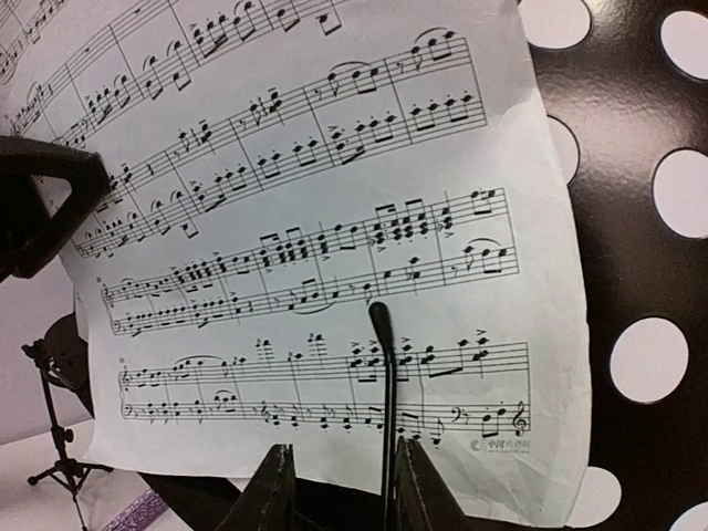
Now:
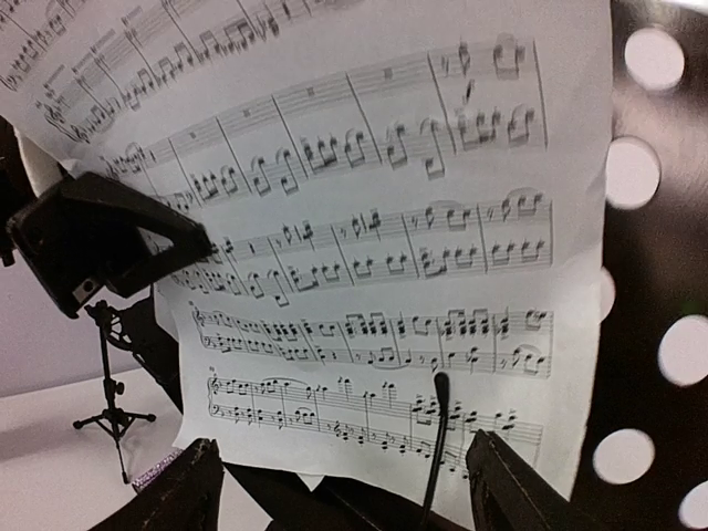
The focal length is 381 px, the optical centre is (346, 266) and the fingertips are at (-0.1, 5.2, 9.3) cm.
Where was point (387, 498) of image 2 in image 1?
[340, 495]
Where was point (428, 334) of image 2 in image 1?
[356, 248]
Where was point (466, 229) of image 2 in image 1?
[377, 92]
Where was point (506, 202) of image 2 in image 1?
[415, 51]
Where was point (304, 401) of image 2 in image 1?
[222, 381]
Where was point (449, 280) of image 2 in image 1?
[370, 163]
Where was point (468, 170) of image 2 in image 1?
[367, 17]
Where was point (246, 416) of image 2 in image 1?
[161, 413]
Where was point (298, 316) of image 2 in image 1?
[209, 249]
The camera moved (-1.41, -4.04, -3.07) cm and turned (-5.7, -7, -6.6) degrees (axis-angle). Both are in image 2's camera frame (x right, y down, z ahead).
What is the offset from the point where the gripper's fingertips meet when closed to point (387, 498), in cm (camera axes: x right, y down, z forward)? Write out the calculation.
Same point in image 1: (340, 495)
Lens distortion: too large to triangulate
Depth: about 15.9 cm
Right of the camera: about 2.0 cm
Down from the camera: about 11.2 cm
From the fingertips = (right, down, depth) - fingertips = (2.0, 11.2, 15.9) - (-0.1, 5.2, 9.3) = (2.1, 6.0, 6.6) cm
Would the fingertips close on that exact spot? no
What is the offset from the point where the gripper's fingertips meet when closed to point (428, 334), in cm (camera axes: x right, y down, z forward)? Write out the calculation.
Same point in image 1: (356, 248)
Lens distortion: small
Without the rotation = (356, 248) rotated by (5.7, 7, 6.6) degrees = (407, 213)
Shift in y = 213 - 334 = -121 px
Pixels from centre = 213 - 266 = -53 px
Depth = (focal length * move down - pixels from centre * move ahead) / shift = (381 * (-4.04) - (-53) * (-3.07)) / (-121) = (-1539.24 - 162.71) / (-121) = -1701.95 / (-121) = 14.1 cm
Right of the camera = (x - centre x) * depth / focal length = (428 - 346) * 14.1 / 381 = 3.0 cm
Down from the camera = (y - centre y) * depth / focal length = (334 - 266) * 14.1 / 381 = 2.5 cm
From the fingertips = (right, down, depth) - fingertips = (3.0, 2.5, 14.1) - (-0.1, 5.2, 9.3) = (3.1, -2.7, 4.8) cm
Would the fingertips close on that exact spot? no
